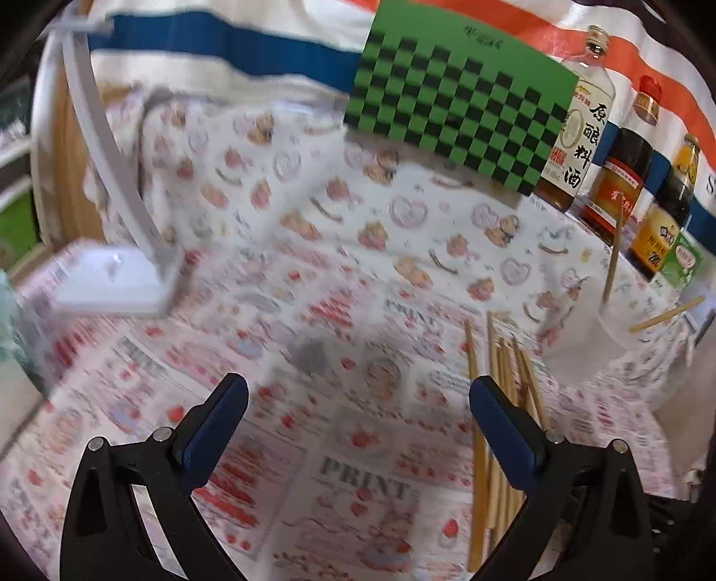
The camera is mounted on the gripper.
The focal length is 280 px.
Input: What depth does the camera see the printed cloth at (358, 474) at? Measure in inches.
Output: About 5.2 in from the camera.
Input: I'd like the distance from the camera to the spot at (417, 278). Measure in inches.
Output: 11.6 in from the camera.
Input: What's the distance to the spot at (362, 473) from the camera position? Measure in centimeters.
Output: It's roughly 13.4 cm from the lens.
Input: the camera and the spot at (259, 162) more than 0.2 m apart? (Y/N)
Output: Y.
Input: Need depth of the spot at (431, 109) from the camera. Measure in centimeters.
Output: Looks like 17.3 cm.
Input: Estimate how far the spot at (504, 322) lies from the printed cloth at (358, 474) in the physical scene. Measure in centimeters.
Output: 24.9 cm
